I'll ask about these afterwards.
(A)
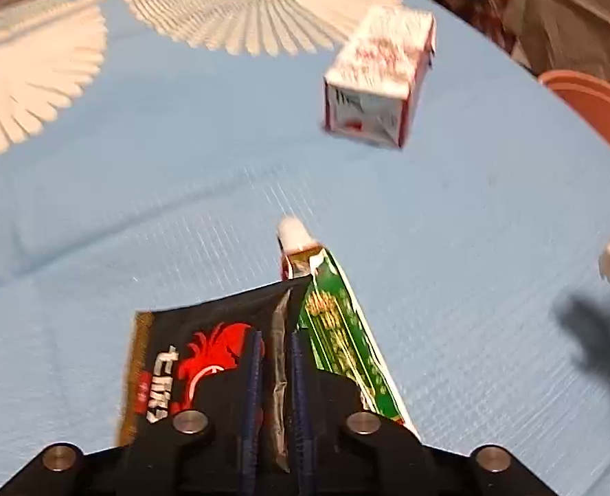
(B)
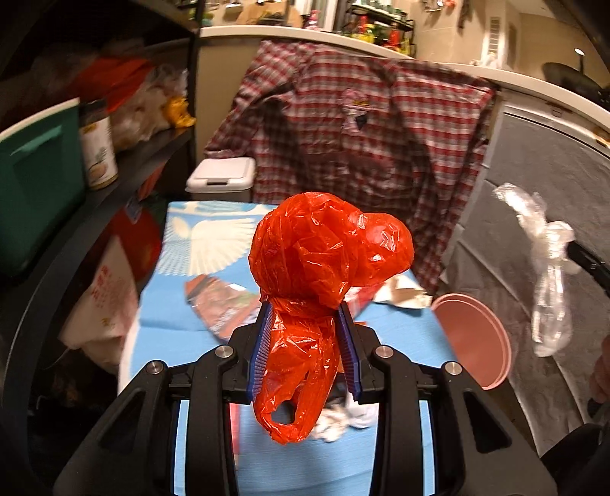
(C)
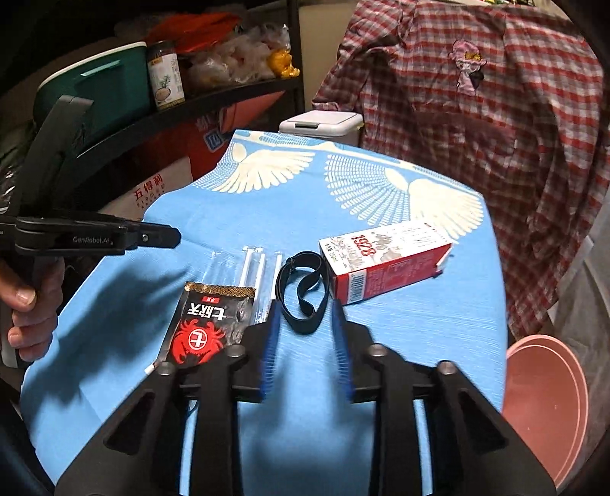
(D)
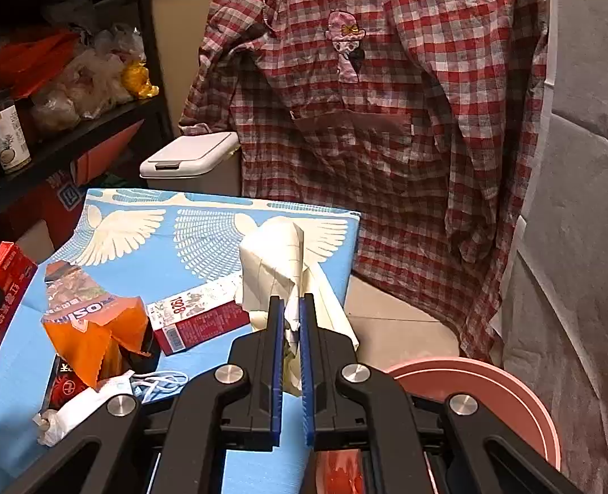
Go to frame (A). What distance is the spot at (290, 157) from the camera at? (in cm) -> 23.1 centimetres
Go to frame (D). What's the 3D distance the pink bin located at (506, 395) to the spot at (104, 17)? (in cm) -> 122.9 centimetres
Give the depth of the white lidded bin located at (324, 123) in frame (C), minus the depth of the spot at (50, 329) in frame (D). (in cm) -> 24.3 centimetres
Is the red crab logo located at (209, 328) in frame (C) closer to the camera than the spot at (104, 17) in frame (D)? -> yes
